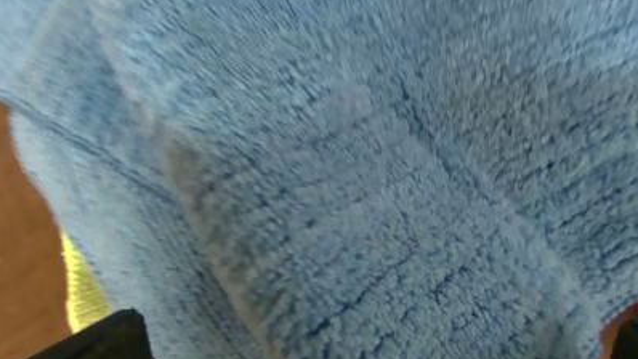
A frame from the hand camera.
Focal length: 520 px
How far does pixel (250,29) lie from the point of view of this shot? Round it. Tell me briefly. Approximately 4 inches.
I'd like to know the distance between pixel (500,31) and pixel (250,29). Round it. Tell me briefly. Close to 2 inches.
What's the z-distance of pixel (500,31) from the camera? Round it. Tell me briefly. Roughly 4 inches from the viewpoint.
